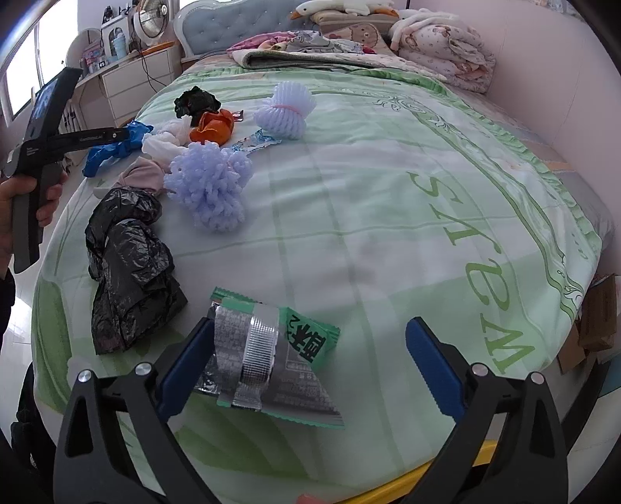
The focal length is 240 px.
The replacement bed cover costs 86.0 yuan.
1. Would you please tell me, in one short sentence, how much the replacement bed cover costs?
The replacement bed cover costs 86.0 yuan.
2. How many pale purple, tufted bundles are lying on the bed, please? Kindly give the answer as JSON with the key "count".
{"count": 2}
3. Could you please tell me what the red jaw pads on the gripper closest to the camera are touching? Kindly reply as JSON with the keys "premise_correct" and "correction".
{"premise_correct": false, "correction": "The pads on the gripper closest to the camera are blue, not red."}
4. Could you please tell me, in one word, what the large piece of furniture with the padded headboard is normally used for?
Sleeping
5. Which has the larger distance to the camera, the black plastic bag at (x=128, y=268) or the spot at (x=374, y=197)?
spot at (x=374, y=197)
